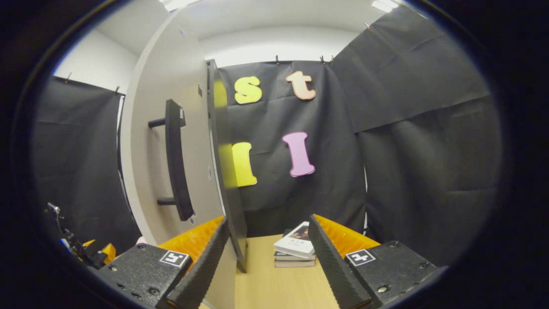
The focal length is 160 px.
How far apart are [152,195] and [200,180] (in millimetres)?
204

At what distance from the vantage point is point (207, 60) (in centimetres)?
47.0

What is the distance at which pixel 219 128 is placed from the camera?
0.504m

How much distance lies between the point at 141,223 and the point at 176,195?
0.173ft

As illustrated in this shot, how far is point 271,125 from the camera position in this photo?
3.216ft

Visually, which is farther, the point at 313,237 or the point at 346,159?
the point at 346,159

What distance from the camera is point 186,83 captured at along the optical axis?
0.862ft

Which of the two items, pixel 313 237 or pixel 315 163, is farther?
pixel 315 163

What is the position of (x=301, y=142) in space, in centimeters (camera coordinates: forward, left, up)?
(94.6, -16.7, 8.1)

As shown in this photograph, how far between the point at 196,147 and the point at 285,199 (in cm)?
73.7

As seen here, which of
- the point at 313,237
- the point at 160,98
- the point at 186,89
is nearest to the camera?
the point at 313,237

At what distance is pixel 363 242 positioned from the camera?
8.3 cm

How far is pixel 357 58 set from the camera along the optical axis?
704 mm

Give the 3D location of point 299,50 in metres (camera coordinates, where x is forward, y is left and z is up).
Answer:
(1.035, -0.224, 0.981)

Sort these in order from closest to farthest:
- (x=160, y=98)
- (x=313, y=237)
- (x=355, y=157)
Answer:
1. (x=313, y=237)
2. (x=160, y=98)
3. (x=355, y=157)

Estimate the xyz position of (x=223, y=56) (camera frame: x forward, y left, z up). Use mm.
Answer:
(1049, 414, 951)

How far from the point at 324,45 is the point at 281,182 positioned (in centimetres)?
134.9

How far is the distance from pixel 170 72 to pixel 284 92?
35.62 inches

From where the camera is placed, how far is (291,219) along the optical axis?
0.936 meters

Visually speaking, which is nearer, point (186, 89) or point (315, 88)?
point (186, 89)

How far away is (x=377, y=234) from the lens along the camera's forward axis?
0.771 m

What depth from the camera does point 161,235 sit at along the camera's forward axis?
11.3 cm

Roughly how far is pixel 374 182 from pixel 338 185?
24.0 cm
